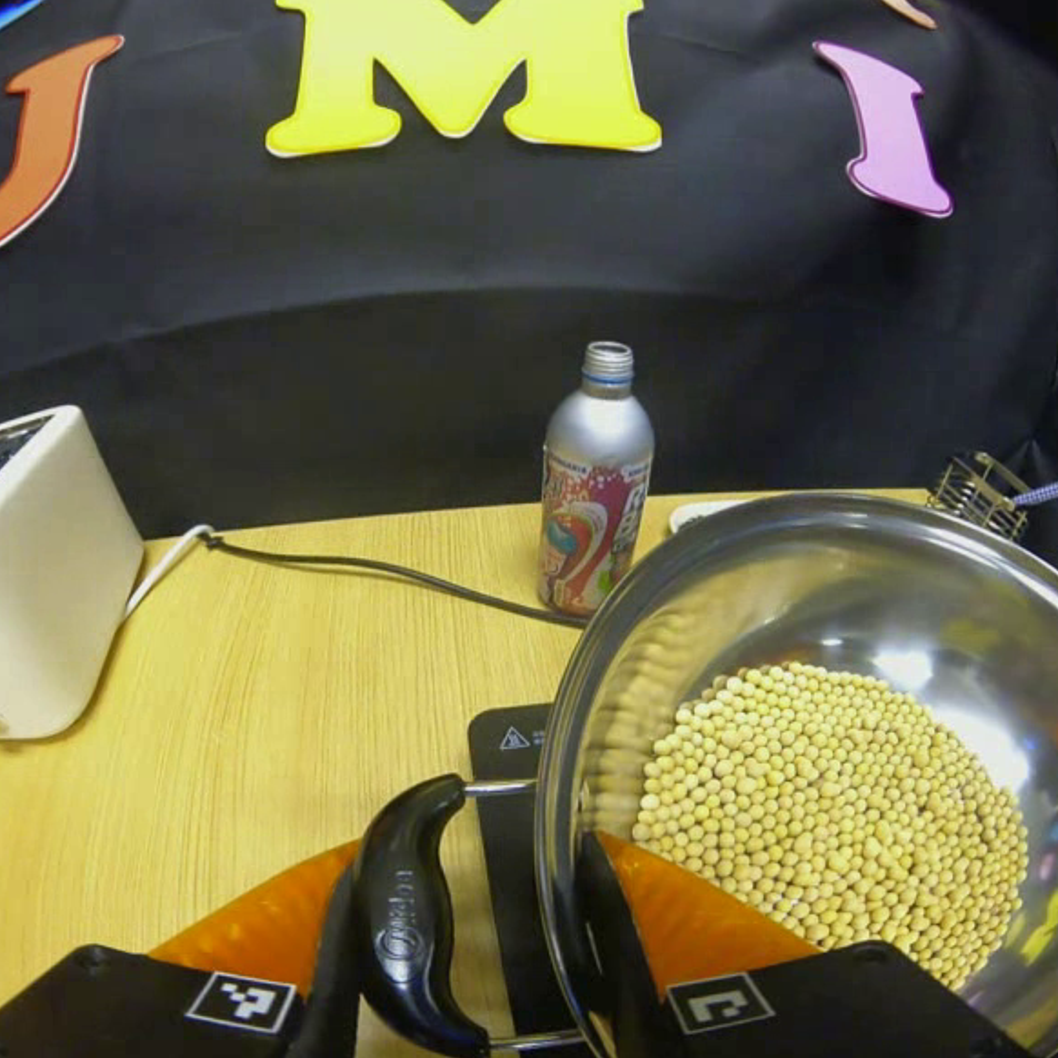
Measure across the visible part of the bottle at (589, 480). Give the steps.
Real span ≈ 5.3 cm
Endpoints: (543, 479), (647, 482)
Span in pixels = √((647 − 543)² + (482 − 479)²) = 104 px
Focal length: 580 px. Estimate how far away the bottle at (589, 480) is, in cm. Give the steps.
Distance from the camera = focal length × real span / span in pixels = 580 × 5.3 / 104 = 29.6 cm
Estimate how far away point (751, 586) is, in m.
0.190
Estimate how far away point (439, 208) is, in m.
0.375
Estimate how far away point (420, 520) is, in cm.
44.1
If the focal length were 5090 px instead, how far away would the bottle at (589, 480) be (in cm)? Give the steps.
Distance from the camera = focal length × real span / span in pixels = 5090 × 5.3 / 104 = 259.4 cm
